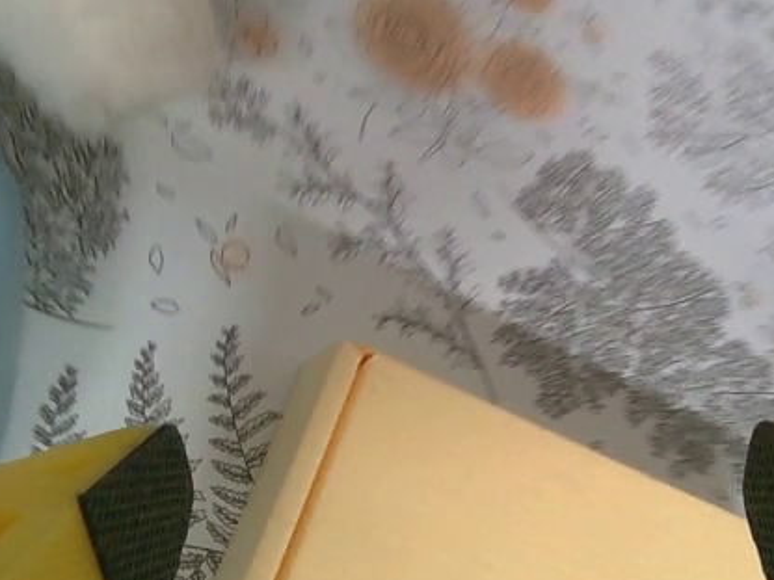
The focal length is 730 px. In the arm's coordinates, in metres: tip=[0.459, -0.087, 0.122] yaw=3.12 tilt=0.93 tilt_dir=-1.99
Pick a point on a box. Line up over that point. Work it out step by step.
Box: at (501, 508)
Spot straight below the gripper: (323, 466)
Error right in the picture ≈ 0.041 m
Error up in the picture ≈ -0.008 m
Picture right, in the arm's axes = (cos(yaw), sin(yaw)) = (cos(3.12), sin(3.12)) = (-1.000, 0.022)
Picture up, in the arm's axes = (-sin(yaw), cos(yaw)) = (-0.022, -1.000)
Move = error right × picture right + error up × picture up = 0.041 × (-1.000, 0.022) + (-0.008) × (-0.022, -1.000) = (-0.041, 0.009) m
Goal = tip + move = (0.459, -0.087) + (-0.041, 0.009) = (0.418, -0.078) m
Distance to move = √((-0.041)² + 0.009²) = 0.042 m
Lined up before the move (within 0.02 m)? 0.042 ≥ 0.02, so no
